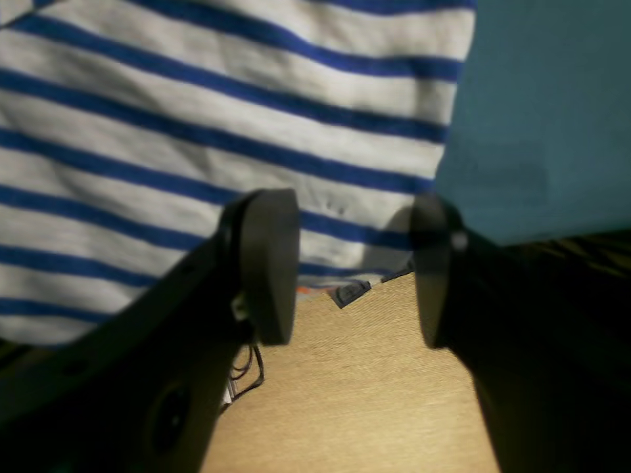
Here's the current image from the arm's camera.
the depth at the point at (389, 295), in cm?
approx. 89 centimeters
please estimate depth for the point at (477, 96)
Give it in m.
approx. 0.12 meters
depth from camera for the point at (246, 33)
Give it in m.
approx. 0.11 meters
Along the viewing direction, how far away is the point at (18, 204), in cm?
approx. 12 centimeters
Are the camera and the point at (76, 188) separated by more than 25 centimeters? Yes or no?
no
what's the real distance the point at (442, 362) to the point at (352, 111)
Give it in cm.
approx. 94 centimeters
